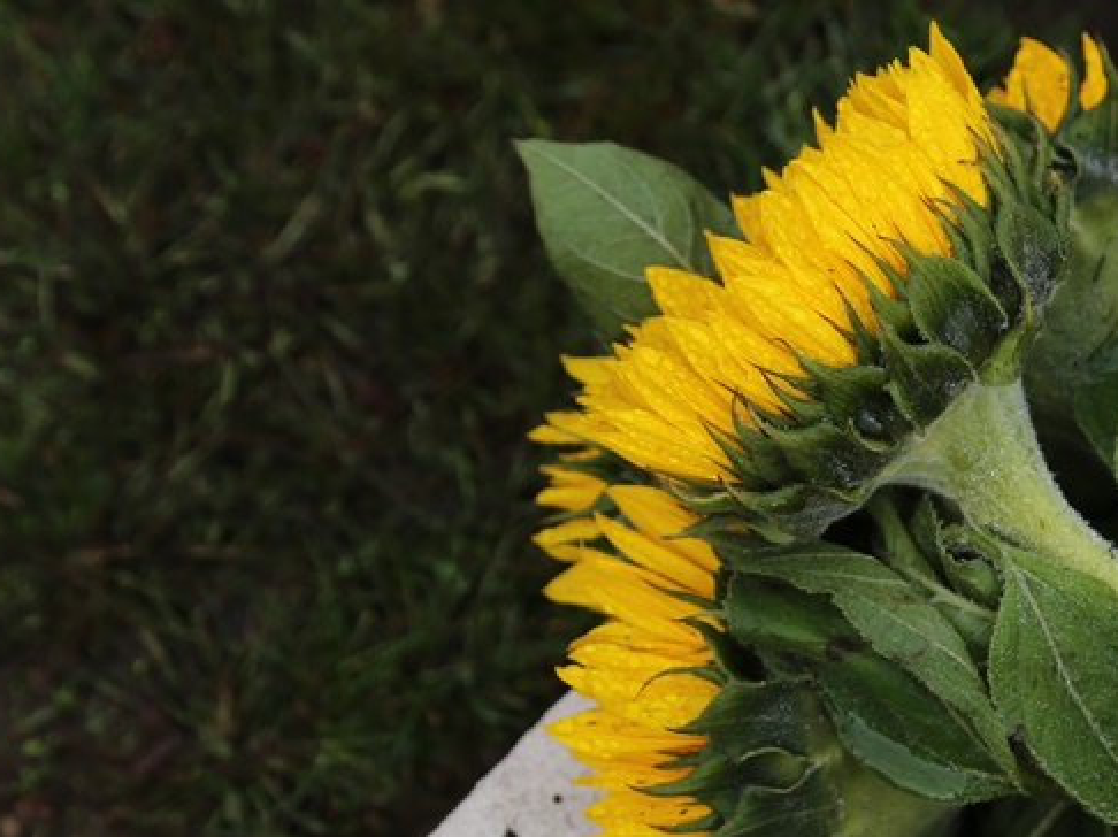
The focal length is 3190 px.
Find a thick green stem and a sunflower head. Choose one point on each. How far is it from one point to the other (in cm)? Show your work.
Thick green stem: at (1057, 532), depth ≈ 63.0 cm
Sunflower head: at (836, 304), depth ≈ 58.7 cm
Gap in the image plane ≈ 5.8 cm
Depth gap = 63.0 - 58.7 = 4.3 cm
Distance = √(gap in the image plane² + depth gap²) = √(5.8² + 4.3²) = 7.2 cm
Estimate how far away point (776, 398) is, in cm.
58.9
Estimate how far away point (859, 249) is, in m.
0.59
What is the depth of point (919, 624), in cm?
60.9
